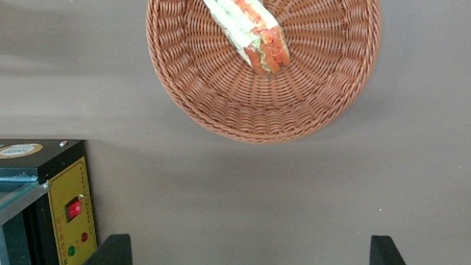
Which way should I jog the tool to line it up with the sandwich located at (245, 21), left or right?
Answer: left
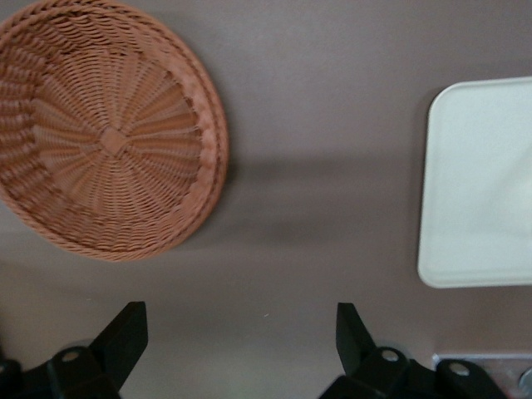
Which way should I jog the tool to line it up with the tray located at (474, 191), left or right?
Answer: right
